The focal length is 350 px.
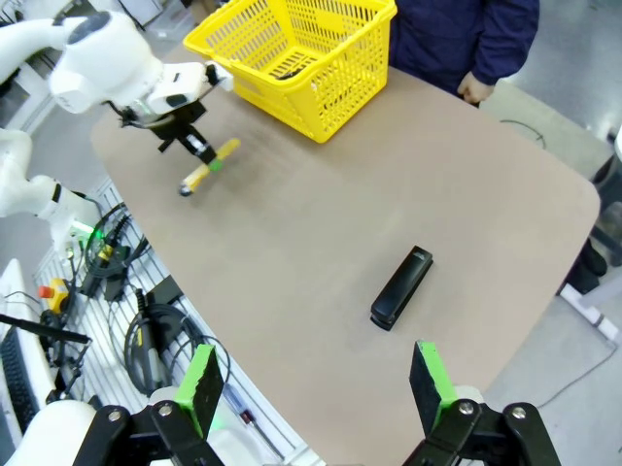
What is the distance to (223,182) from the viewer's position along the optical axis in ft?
2.357

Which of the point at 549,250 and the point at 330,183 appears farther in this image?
the point at 330,183

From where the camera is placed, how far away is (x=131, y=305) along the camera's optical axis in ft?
2.297

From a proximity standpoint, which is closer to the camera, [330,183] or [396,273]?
[396,273]

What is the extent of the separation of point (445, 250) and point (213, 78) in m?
0.408

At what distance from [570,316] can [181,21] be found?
3439 millimetres

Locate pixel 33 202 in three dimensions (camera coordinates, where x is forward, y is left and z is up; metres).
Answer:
(0.678, 0.658, 0.101)

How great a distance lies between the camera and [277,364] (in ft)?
1.726

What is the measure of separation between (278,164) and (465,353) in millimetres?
467

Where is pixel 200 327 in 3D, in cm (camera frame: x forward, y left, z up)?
(62.0, 19.1, -15.3)

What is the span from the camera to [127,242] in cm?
78.5

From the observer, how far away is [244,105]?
78.0 cm

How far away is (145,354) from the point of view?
23.19 inches

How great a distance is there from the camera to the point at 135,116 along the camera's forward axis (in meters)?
0.417

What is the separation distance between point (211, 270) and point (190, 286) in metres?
0.055

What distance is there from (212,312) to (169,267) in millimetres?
153

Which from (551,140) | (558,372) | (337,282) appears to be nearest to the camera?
(337,282)

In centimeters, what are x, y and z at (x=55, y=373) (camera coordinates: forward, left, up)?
(70.5, 63.6, -33.1)

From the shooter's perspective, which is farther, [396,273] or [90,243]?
[90,243]

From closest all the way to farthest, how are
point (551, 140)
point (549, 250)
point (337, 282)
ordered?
point (549, 250), point (337, 282), point (551, 140)

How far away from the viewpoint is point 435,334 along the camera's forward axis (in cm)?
44.5

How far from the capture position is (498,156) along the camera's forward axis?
0.486 m

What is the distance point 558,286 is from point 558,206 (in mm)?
120
